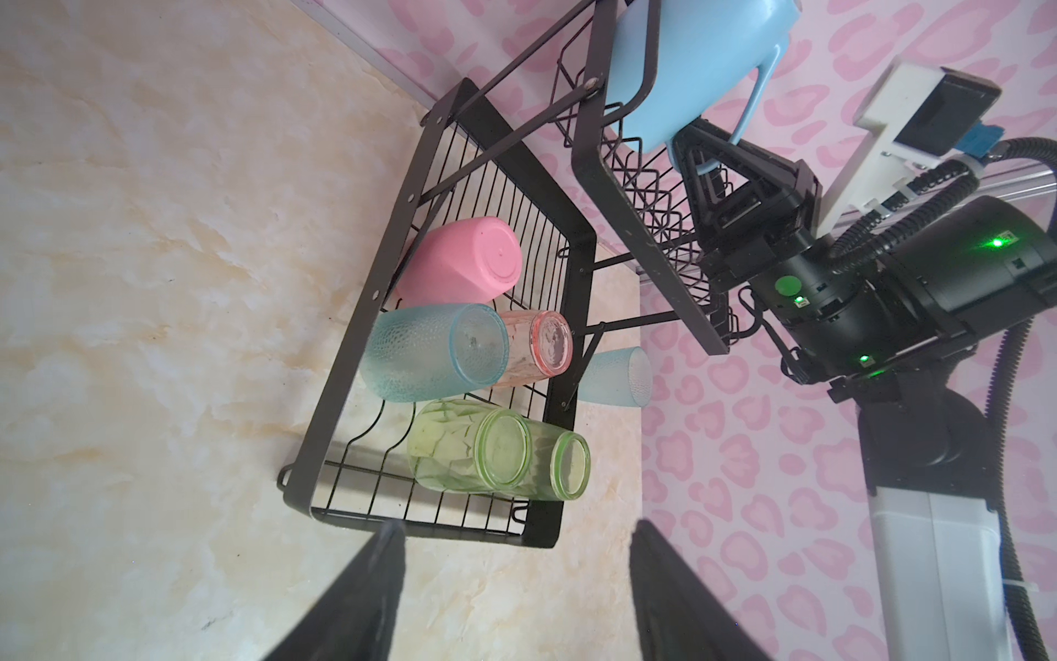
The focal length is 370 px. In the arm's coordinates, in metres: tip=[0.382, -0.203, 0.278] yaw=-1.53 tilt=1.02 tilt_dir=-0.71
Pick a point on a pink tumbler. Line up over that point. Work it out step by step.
Pink tumbler: at (464, 267)
Spot straight below the gripper: (233, 463)
Gap right in the image ≈ 0.108 m
Gap up in the image ≈ 0.139 m
Image right, in the arm's axes = (cos(yaw), sin(yaw)) = (cos(-1.53), sin(-1.53)) = (0.041, -0.999)
Image up, in the arm's axes = (-sin(yaw), cos(yaw)) = (0.999, 0.041)
Move = gap right × image right + gap up × image up = 0.108 × (0.041, -0.999) + 0.139 × (0.999, 0.041) = (0.143, -0.102) m
Target = tip + move = (0.382, -0.203) + (0.143, -0.102) = (0.525, -0.305) m
Length of the move = √(0.143² + (-0.102)²) = 0.176 m
Lined up already (within 0.02 m)? 0.176 ≥ 0.02, so no
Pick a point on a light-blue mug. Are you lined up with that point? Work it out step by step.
Light-blue mug: at (721, 37)
Spot straight below the gripper: (233, 463)
Gap right in the image ≈ 0.129 m
Gap up in the image ≈ 0.223 m
Image right, in the arm's axes = (cos(yaw), sin(yaw)) = (cos(-1.53), sin(-1.53)) = (0.041, -0.999)
Image up, in the arm's axes = (-sin(yaw), cos(yaw)) = (0.999, 0.041)
Move = gap right × image right + gap up × image up = 0.129 × (0.041, -0.999) + 0.223 × (0.999, 0.041) = (0.228, -0.120) m
Target = tip + move = (0.382, -0.203) + (0.228, -0.120) = (0.610, -0.323) m
Length of the move = √(0.228² + (-0.120)²) = 0.258 m
Lined up (within 0.02 m)? 0.258 ≥ 0.02, so no
